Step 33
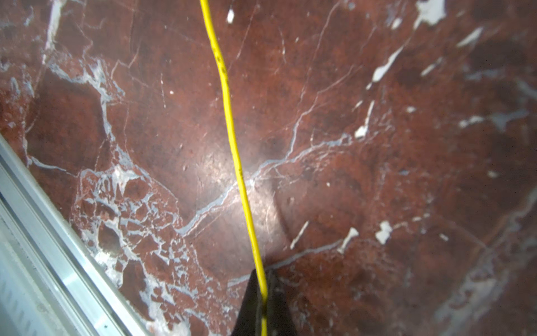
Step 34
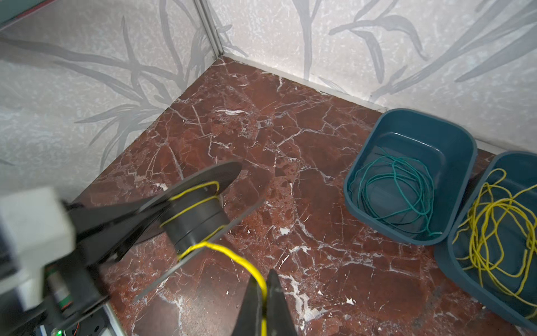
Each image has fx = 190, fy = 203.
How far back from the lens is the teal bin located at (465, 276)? 26.4 cm
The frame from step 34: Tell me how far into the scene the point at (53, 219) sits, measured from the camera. 9.9 cm
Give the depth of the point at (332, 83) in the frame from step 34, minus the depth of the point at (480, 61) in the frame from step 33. 49.1 cm
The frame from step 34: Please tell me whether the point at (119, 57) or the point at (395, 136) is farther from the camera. The point at (119, 57)
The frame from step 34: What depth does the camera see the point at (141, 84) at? 61.6 cm
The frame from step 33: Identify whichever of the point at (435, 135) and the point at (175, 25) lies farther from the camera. The point at (175, 25)
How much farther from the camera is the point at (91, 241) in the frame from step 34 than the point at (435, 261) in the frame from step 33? 8.0 cm
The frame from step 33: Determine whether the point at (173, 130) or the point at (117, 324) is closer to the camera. The point at (173, 130)
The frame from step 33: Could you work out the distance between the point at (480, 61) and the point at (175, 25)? 13.4 cm
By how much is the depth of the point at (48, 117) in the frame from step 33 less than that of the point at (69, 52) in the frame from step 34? 31.8 cm
